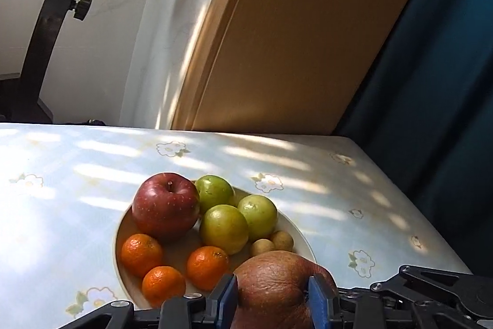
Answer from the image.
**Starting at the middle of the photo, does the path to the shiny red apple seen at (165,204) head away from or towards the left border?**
towards

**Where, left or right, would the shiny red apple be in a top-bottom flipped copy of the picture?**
left

